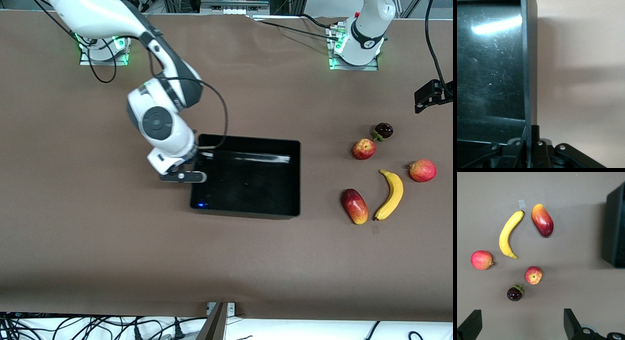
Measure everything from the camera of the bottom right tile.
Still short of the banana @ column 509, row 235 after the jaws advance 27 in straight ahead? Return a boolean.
false
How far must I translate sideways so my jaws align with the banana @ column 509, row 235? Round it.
left: 8 cm
